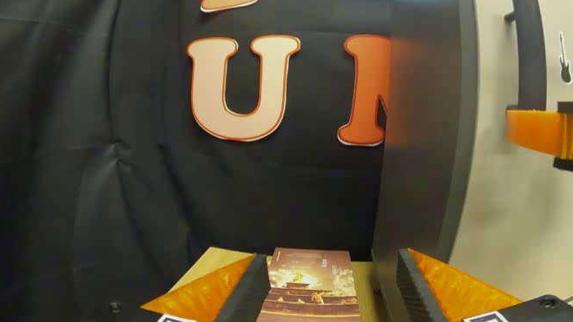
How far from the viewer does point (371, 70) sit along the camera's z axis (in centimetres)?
63.4

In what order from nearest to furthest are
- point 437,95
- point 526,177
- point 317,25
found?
point 526,177 < point 437,95 < point 317,25

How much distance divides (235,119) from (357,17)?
17.52 inches

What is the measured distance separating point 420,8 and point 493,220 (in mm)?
311

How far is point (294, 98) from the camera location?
2.264ft

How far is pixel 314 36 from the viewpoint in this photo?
65.0cm

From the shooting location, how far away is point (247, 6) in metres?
0.67

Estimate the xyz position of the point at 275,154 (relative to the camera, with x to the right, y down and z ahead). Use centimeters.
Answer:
(-2.9, -1.7, 72.8)

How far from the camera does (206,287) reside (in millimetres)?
111

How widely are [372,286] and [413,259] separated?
578mm

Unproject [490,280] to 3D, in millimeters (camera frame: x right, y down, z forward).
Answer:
(220, 166, 228)

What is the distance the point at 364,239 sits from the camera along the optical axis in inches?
28.74

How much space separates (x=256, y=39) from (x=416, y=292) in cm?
72.7

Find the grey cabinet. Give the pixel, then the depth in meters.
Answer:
(422, 76), 0.302 meters

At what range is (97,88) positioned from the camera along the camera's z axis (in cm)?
64.7

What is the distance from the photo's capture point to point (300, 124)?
0.70 m

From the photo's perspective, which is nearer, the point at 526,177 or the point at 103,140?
the point at 526,177

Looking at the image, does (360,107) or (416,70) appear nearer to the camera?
(416,70)
